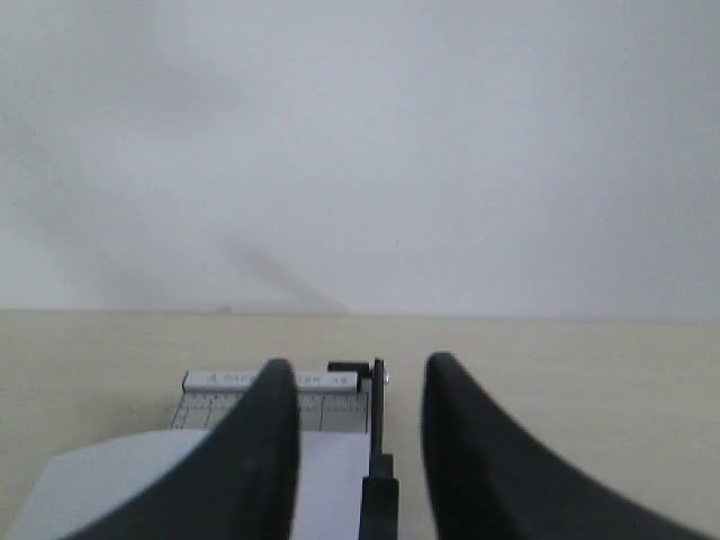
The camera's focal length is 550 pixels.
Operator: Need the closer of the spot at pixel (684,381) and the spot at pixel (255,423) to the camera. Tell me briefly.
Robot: The spot at pixel (255,423).
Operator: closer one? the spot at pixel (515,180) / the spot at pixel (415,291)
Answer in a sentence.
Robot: The closer one is the spot at pixel (515,180).
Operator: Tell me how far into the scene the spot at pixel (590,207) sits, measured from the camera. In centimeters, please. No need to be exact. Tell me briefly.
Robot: Looks like 56 cm.
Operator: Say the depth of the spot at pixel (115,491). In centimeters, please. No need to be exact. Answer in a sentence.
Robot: The spot at pixel (115,491) sits about 44 cm away.
